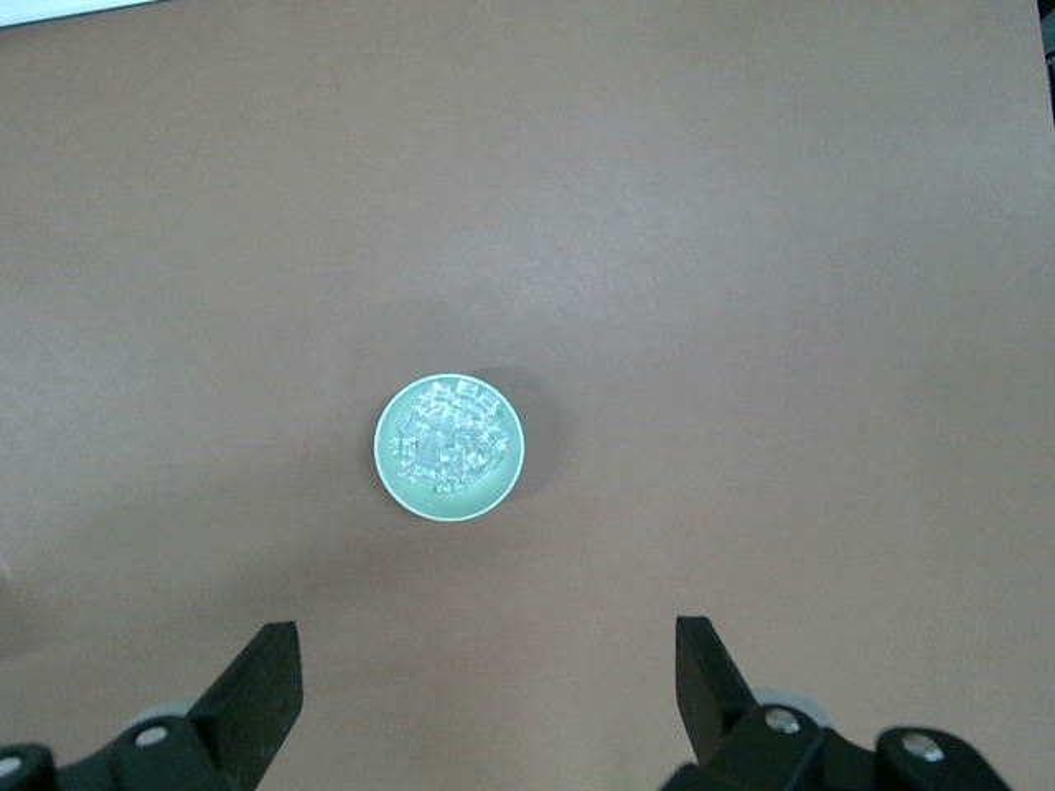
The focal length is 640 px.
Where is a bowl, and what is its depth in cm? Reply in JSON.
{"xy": [389, 480], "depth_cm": 58.8}
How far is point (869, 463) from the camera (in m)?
0.655
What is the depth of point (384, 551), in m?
0.633
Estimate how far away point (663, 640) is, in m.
0.658
